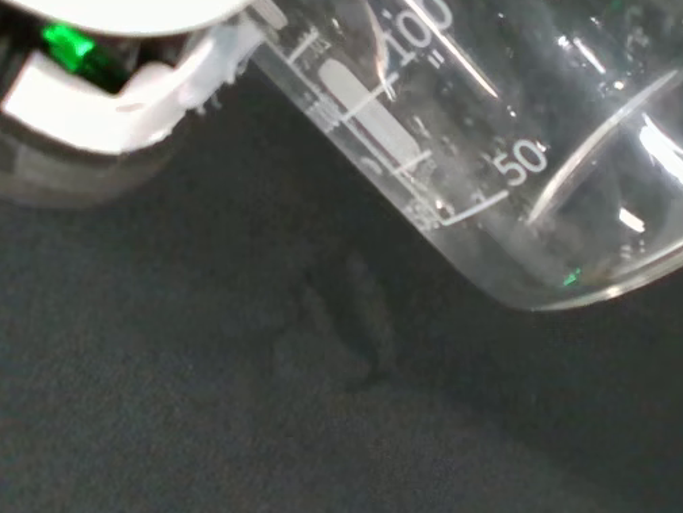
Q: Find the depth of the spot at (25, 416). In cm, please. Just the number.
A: 27.6
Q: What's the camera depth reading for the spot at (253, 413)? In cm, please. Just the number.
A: 28.2
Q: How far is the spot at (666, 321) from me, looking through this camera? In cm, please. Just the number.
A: 29.1
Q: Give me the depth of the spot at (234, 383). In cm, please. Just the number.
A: 28.1
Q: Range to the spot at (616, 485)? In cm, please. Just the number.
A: 29.4
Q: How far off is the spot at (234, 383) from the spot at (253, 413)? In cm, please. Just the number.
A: 1.2
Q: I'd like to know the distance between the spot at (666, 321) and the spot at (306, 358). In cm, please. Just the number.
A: 12.8
